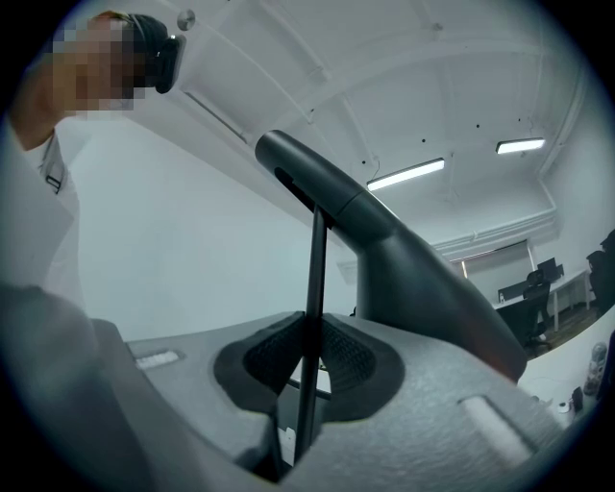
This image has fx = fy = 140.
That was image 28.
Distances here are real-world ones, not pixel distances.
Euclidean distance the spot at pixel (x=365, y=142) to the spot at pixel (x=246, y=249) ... 2.27 m
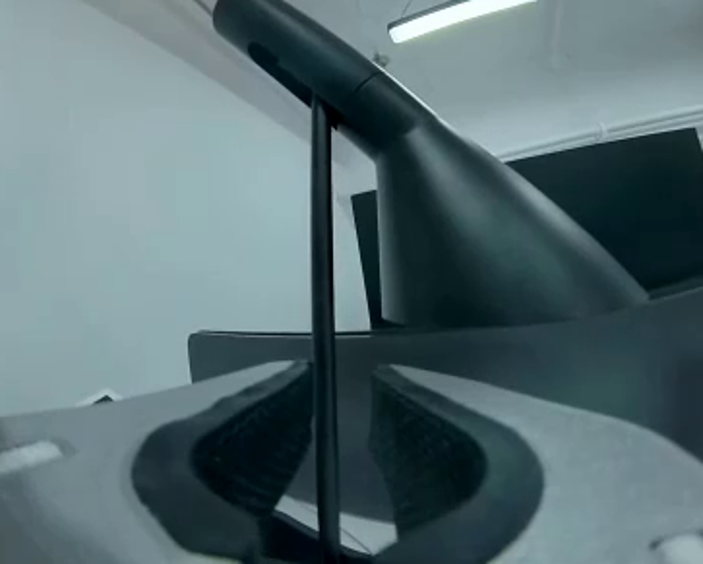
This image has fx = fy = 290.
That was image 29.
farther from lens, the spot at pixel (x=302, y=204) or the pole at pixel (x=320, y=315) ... The spot at pixel (x=302, y=204)
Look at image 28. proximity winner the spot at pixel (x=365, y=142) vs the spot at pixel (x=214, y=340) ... The spot at pixel (x=214, y=340)
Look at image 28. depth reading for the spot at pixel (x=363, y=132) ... 1.80 m
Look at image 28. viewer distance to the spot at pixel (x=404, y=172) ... 1.73 m
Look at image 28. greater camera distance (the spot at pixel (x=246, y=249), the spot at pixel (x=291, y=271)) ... The spot at pixel (x=291, y=271)
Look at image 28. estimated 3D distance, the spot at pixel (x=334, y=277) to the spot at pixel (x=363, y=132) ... 2.71 m
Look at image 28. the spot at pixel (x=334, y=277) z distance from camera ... 3.03 m
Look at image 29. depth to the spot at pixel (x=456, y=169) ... 0.12 m
